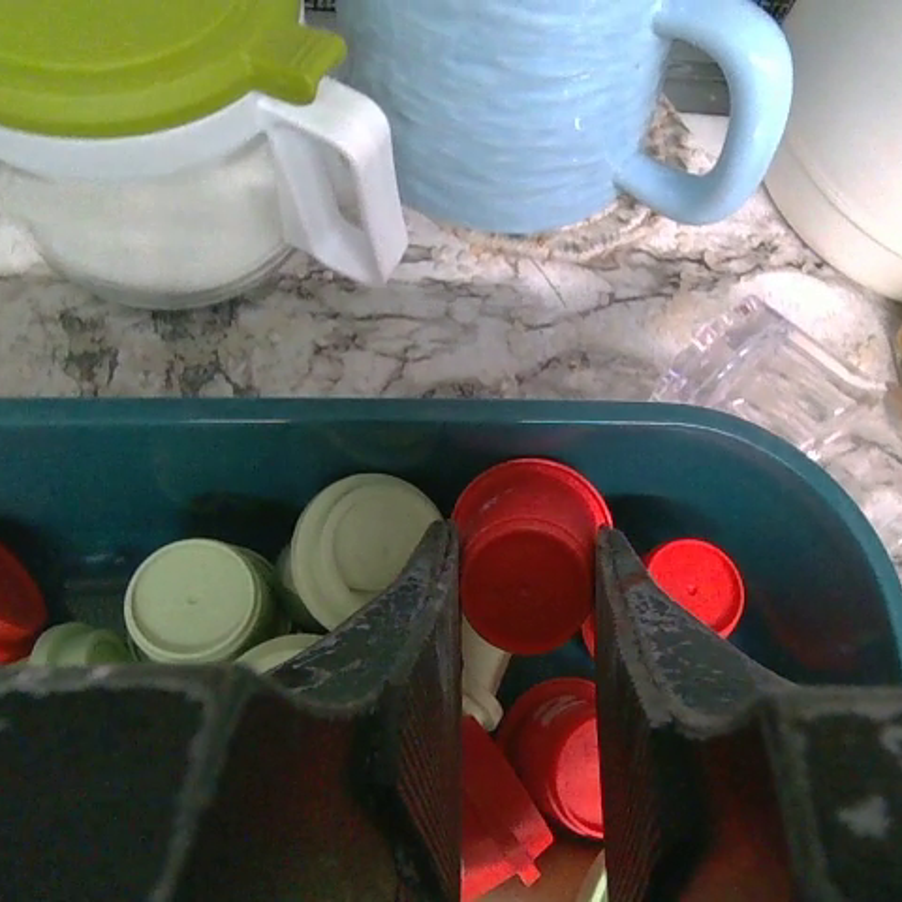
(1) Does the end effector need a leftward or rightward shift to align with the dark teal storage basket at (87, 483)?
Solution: Left.
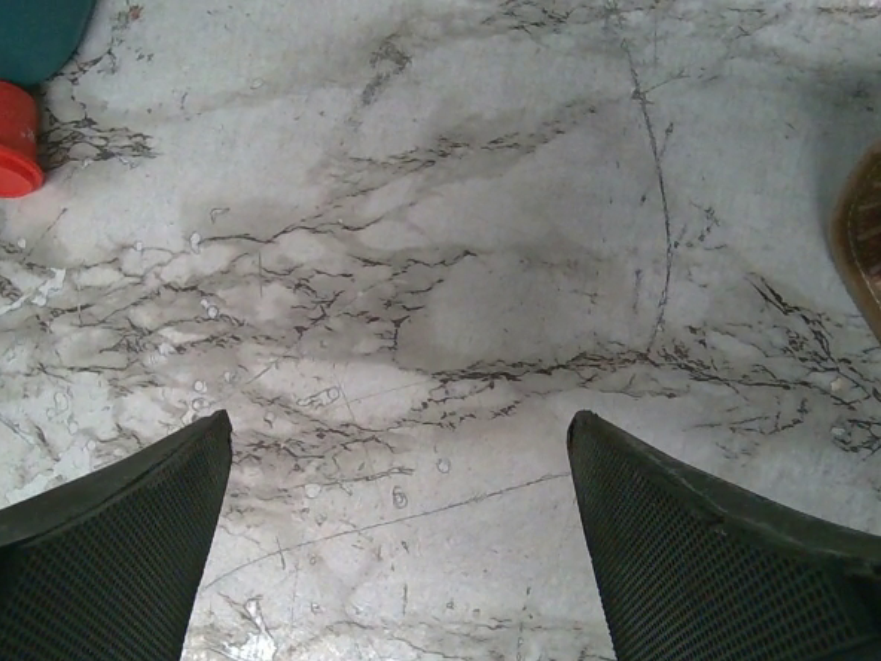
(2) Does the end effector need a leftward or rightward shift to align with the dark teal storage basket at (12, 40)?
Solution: Left.
